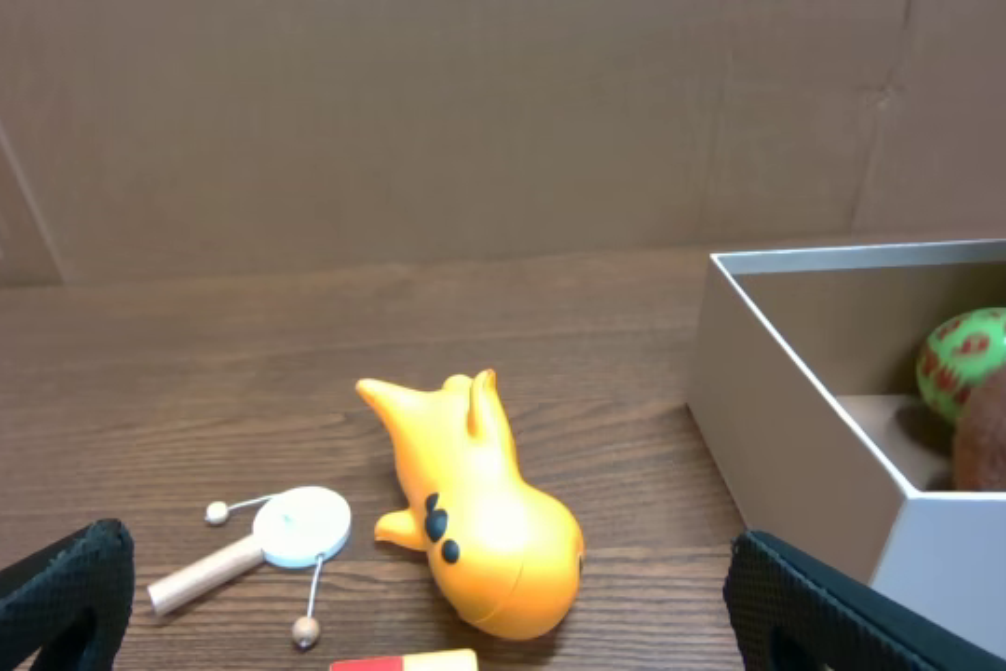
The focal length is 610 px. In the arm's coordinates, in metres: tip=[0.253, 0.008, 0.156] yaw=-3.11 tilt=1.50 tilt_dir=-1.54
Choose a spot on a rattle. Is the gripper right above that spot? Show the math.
Rattle: pixel (304, 519)
Where the gripper would land: below the picture
Offset right in the picture: about -0.078 m
Offset up in the picture: about 0.159 m
Picture right, in the arm's axes = (cos(yaw), sin(yaw)) = (cos(-3.11), sin(-3.11)) = (-1.000, -0.032)
Picture up, in the arm's axes = (-sin(yaw), cos(yaw)) = (0.032, -1.000)
Move = offset right * picture right + offset up * picture up = -0.078 * (-1.000, -0.032) + 0.159 * (0.032, -1.000) = (0.083, -0.157) m
New position = tip + move = (0.253, 0.008) + (0.083, -0.157) = (0.336, -0.149) m
Length of the move = sqrt(0.083^2 + (-0.157)^2) = 0.178 m
Lined up (within 0.02 m)? 0.178 >= 0.02, so no
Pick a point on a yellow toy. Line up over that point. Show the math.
Yellow toy: pixel (494, 530)
Where the gripper would land: below the picture
Offset right in the picture: about 0.016 m
Offset up in the picture: about 0.102 m
Picture right, in the arm's axes = (cos(yaw), sin(yaw)) = (cos(-3.11), sin(-3.11)) = (-1.000, -0.032)
Picture up, in the arm's axes = (-sin(yaw), cos(yaw)) = (0.032, -1.000)
Move = offset right * picture right + offset up * picture up = 0.016 * (-1.000, -0.032) + 0.102 * (0.032, -1.000) = (-0.013, -0.103) m
New position = tip + move = (0.253, 0.008) + (-0.013, -0.103) = (0.240, -0.095) m
Length of the move = sqrt((-0.013)^2 + (-0.103)^2) = 0.104 m
Already lined up (within 0.02 m)? 0.104 >= 0.02, so no
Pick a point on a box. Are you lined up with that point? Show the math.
Box: pixel (820, 315)
Where the gripper would land: below the picture
Offset right in the picture: about 0.216 m
Offset up in the picture: about 0.239 m
Picture right, in the arm's axes = (cos(yaw), sin(yaw)) = (cos(-3.11), sin(-3.11)) = (-1.000, -0.032)
Picture up, in the arm's axes = (-sin(yaw), cos(yaw)) = (0.032, -1.000)
Move = offset right * picture right + offset up * picture up = 0.216 * (-1.000, -0.032) + 0.239 * (0.032, -1.000) = (-0.208, -0.246) m
New position = tip + move = (0.253, 0.008) + (-0.208, -0.246) = (0.045, -0.238) m
Length of the move = sqrt((-0.208)^2 + (-0.246)^2) = 0.322 m
Lined up (within 0.02 m)? 0.322 >= 0.02, so no
